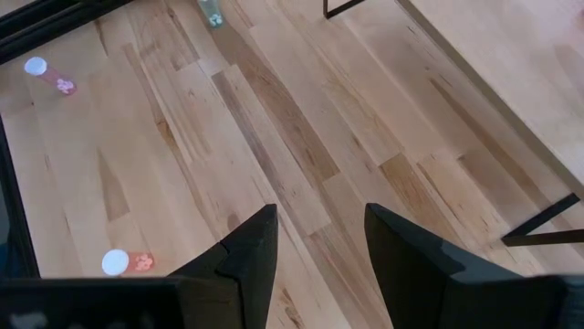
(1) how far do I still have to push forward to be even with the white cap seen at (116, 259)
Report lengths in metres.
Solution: Roughly 0.161 metres.
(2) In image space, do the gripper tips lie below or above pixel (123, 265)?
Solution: In the frame, the gripper tips are above pixel (123, 265).
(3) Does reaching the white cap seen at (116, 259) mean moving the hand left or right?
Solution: Left, no doubt.
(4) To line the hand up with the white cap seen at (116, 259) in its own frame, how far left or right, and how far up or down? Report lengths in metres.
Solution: It's 0.205 metres left and 0.150 metres down.
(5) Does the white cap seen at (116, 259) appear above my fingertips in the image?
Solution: No.
